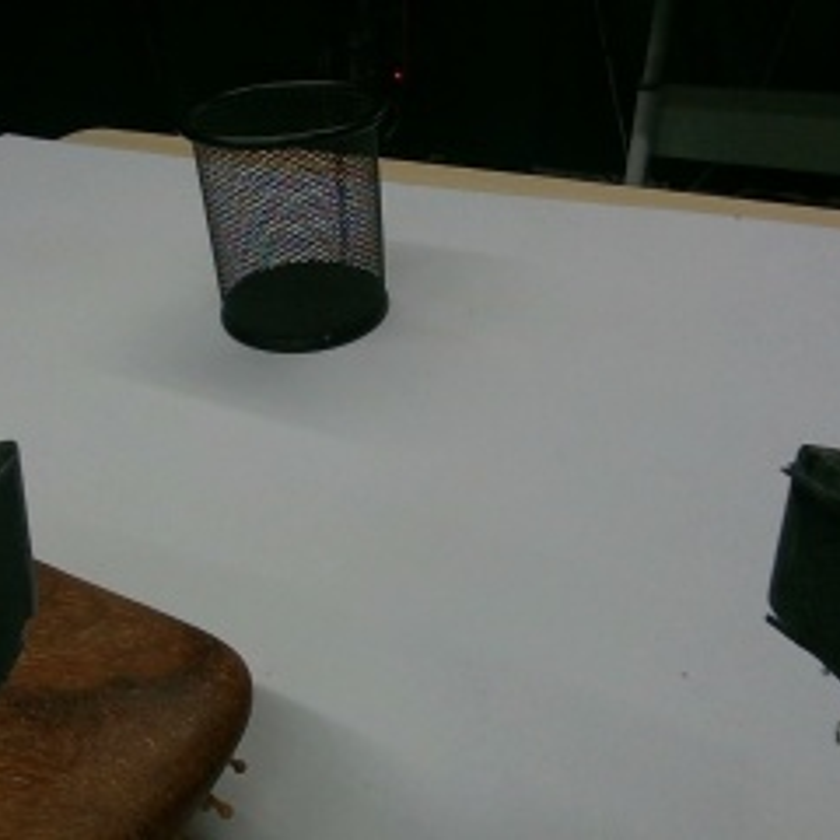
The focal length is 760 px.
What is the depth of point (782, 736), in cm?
18.7
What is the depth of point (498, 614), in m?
0.22
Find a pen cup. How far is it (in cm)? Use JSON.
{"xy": [299, 183], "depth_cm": 30.1}
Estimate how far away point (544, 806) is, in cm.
17.8
